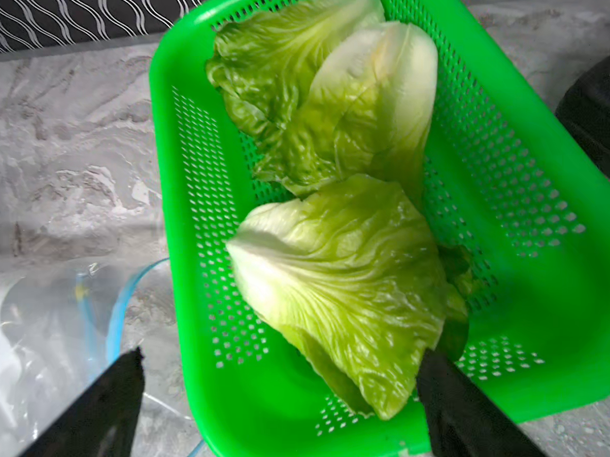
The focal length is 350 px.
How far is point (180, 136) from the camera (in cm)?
31.6
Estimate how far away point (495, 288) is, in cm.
26.7
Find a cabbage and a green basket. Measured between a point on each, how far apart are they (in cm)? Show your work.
Cabbage: at (337, 268), depth: about 20.2 cm
Green basket: at (571, 309), depth: about 20.5 cm
Gap in the image plane: about 14.1 cm
Depth gap = 20.5 - 20.2 = 0.3 cm
Straight-line distance = sqrt(gap in the image plane^2 + depth gap^2) = sqrt(14.1^2 + 0.3^2) = 14.1 cm
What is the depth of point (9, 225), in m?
0.45
